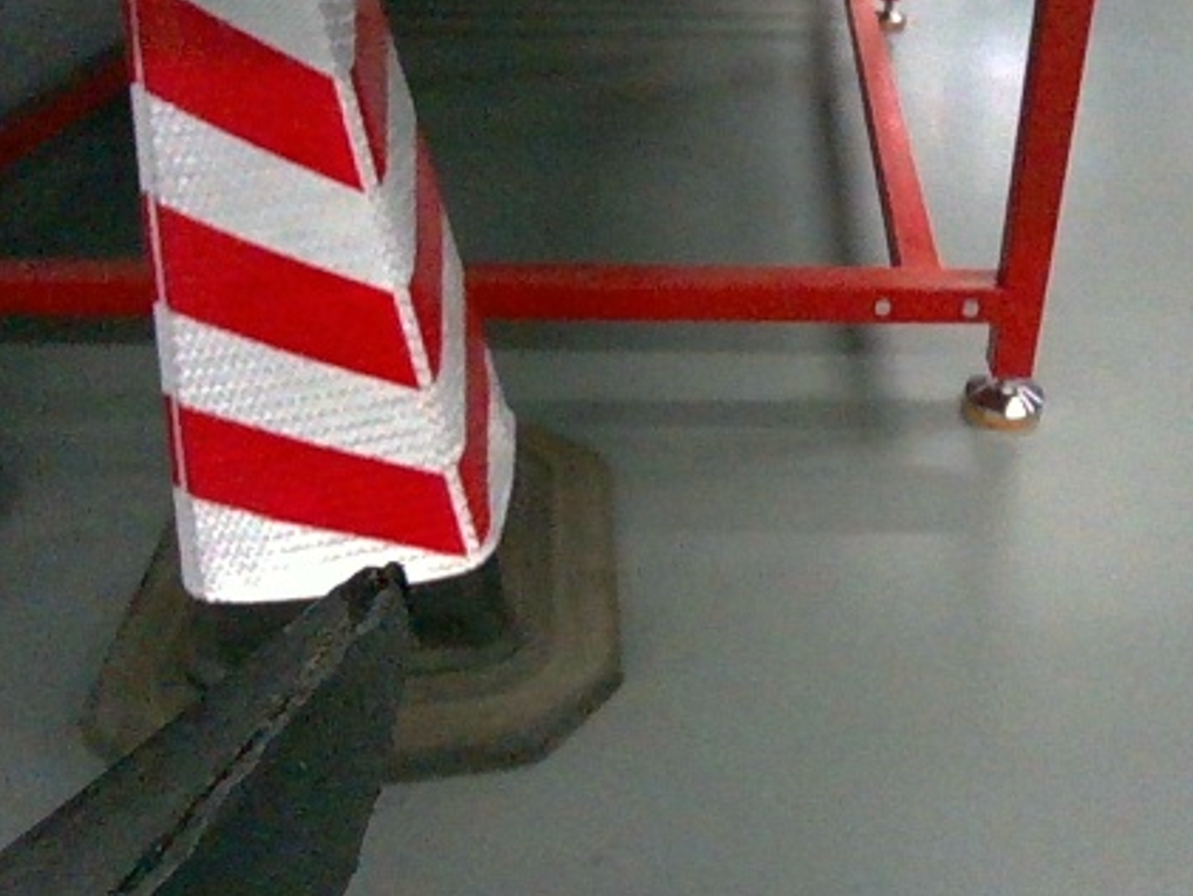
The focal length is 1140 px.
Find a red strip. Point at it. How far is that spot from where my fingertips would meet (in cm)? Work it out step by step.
Where the fingertips would meet: pixel (858, 599), depth ≈ 10.1 cm
Red strip: pixel (202, 63), depth ≈ 61.6 cm
Ahead = object depth - fingertip depth = 61.6 - 10.1 = 51.5 cm
Right of the fingertips ≈ -31.1 cm
Down from the fingertips ≈ -17.5 cm
Distance = √(ahead² + right² + down²) = √(51.5² + (-31.1)² + (-17.5)²) = 62.7 cm
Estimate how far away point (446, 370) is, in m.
0.747
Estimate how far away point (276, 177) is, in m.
0.645
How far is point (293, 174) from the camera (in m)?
0.647
